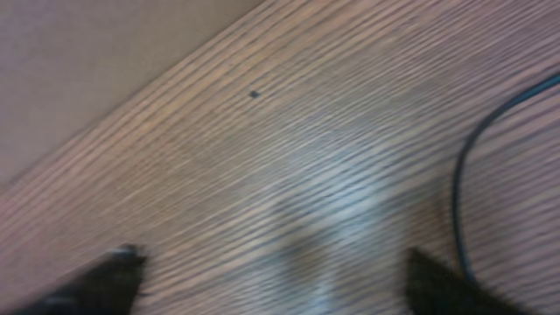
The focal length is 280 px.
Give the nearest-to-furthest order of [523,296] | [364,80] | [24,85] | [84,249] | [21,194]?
[523,296] < [364,80] < [24,85] < [84,249] < [21,194]

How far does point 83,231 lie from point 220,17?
21.0 cm

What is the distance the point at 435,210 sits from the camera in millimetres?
152

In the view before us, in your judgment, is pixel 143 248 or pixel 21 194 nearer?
pixel 143 248

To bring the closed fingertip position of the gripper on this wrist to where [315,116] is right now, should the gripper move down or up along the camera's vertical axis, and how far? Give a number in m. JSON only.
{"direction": "up", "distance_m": 0.060}

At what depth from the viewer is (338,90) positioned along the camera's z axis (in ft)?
0.598

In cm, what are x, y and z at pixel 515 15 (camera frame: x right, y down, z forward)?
(13.1, -7.7, 15.5)

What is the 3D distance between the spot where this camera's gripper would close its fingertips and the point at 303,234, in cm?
8.2

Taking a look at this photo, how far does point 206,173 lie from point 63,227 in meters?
0.152

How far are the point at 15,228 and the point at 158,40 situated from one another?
23.2 cm

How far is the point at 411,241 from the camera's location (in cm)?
15.3

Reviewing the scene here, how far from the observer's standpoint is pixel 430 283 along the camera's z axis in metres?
0.076

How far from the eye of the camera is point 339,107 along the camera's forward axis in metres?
0.180

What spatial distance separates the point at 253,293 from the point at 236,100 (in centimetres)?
13.2

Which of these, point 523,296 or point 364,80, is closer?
point 523,296

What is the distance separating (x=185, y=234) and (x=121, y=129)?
0.369 ft

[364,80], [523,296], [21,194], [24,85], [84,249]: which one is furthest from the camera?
[21,194]

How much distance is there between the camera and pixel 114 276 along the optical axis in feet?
0.237

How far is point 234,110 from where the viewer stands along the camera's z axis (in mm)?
206

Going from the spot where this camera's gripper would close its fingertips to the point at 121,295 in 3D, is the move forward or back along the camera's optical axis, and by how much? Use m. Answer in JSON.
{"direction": "back", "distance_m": 0.018}

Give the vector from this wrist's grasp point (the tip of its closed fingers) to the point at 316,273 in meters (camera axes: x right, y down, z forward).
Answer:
(0.023, 0.035, 0.073)

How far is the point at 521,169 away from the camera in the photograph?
14.2 cm

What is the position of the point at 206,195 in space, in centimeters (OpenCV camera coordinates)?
(-5.0, 2.8, 20.2)

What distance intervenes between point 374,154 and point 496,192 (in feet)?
0.207

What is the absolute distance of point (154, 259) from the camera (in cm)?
20.8

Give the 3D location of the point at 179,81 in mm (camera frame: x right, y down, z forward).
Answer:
(-79, -60, 229)

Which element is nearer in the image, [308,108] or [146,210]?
[308,108]
